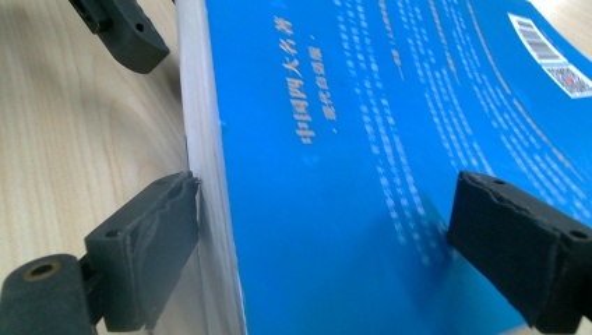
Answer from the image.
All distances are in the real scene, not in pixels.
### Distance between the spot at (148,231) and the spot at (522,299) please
Roughly 8.4 cm

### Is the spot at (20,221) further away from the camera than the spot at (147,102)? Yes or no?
No

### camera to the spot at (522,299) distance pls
Roughly 6.8 cm

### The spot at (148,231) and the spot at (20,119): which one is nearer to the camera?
The spot at (148,231)

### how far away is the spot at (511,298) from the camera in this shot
Roughly 7.2 cm

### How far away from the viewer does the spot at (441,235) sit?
Roughly 9.8 cm

